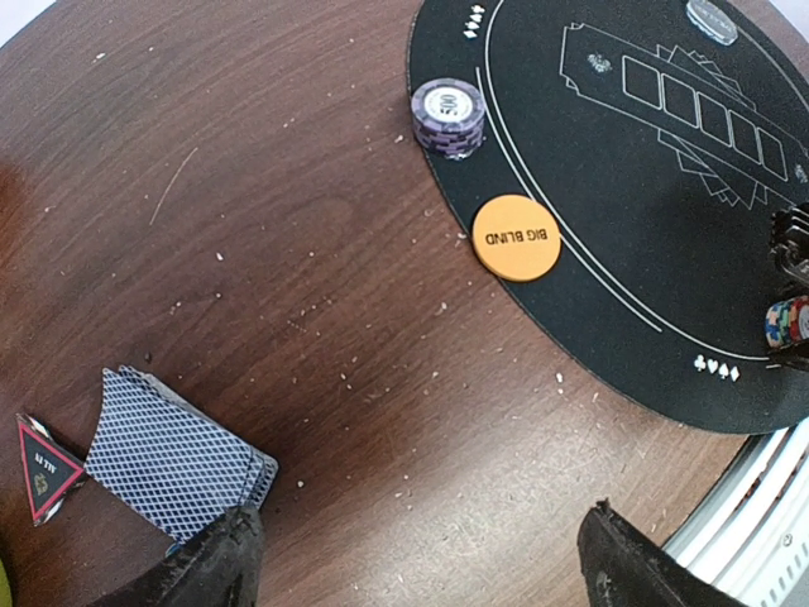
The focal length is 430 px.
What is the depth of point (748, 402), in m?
0.21
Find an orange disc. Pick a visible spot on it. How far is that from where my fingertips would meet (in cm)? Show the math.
Where the fingertips would meet: pixel (420, 532), depth ≈ 9.3 cm
Orange disc: pixel (515, 233), depth ≈ 21.8 cm
Forward = object depth - fingertip depth = 21.8 - 9.3 = 12.5 cm
Right of the fingertips ≈ 5.1 cm
Down from the fingertips ≈ -9.6 cm
Distance = √(forward² + right² + down²) = √(12.5² + 5.1² + (-9.6)²) = 16.6 cm
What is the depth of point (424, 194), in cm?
22.6
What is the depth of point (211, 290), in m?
0.21
